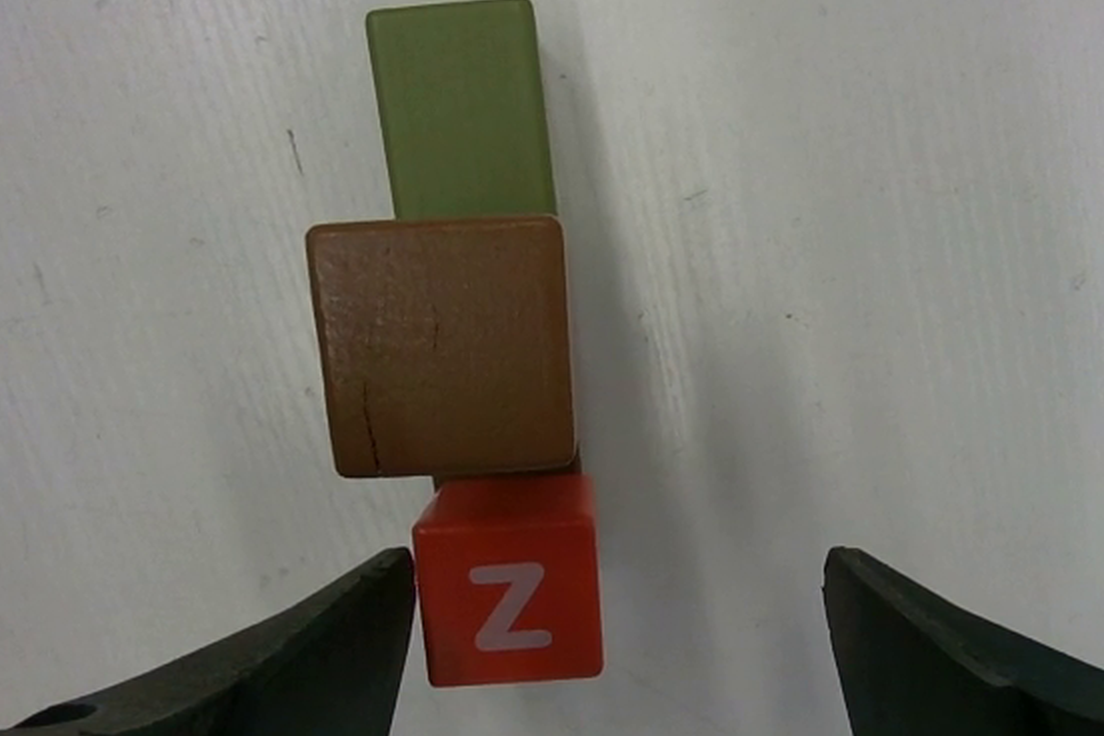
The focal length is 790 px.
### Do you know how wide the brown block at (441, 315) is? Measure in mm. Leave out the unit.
28

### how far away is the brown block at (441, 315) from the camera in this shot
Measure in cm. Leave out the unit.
9.0

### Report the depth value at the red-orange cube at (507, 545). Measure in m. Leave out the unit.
0.126

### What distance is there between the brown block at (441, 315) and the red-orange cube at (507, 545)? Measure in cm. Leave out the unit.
4.7

